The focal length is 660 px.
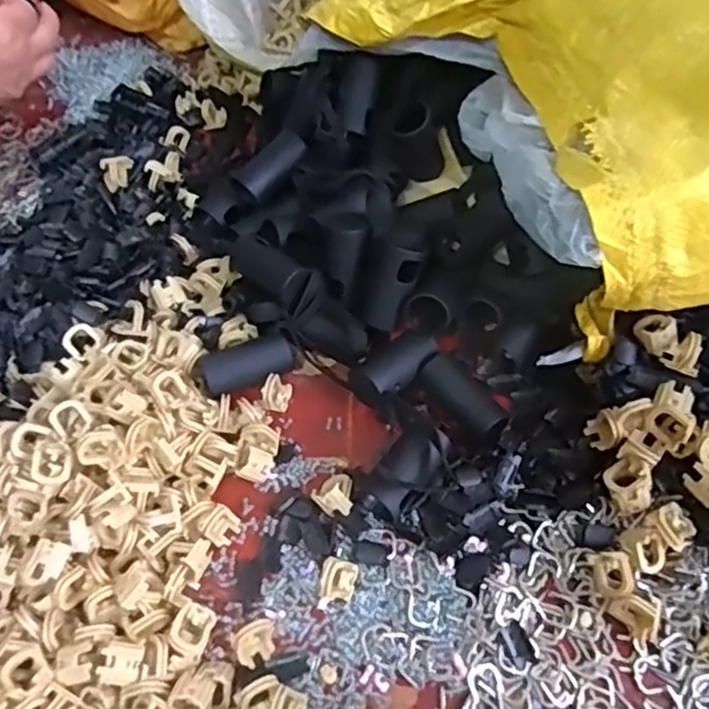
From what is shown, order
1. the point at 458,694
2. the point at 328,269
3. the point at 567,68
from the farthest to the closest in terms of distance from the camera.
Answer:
the point at 328,269
the point at 567,68
the point at 458,694

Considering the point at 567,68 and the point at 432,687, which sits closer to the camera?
the point at 432,687

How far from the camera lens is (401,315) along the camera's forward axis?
0.449 m

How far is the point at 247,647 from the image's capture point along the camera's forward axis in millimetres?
369

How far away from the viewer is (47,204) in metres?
0.521

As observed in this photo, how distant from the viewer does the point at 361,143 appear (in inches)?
19.62

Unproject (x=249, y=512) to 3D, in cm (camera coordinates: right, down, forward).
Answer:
(-6.7, 10.0, 41.8)

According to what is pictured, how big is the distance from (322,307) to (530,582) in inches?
8.74

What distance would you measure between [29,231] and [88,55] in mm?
252

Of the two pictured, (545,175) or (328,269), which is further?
(328,269)

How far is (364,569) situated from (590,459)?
0.155 meters

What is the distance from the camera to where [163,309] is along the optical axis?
47.2 centimetres

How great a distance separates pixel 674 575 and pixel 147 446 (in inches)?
12.69

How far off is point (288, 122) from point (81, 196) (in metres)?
0.174

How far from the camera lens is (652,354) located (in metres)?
0.412

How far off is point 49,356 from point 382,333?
0.224 m

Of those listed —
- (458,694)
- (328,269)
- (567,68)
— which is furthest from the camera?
(328,269)

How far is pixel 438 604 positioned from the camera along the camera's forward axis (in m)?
0.381

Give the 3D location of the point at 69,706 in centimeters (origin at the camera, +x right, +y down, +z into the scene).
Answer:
(-14.7, 18.2, 34.1)

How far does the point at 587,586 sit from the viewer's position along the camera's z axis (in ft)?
1.261

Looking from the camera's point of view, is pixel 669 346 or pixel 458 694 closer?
pixel 458 694

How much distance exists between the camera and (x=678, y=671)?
360 mm

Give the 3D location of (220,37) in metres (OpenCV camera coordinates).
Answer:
(-0.120, -0.284, 0.594)
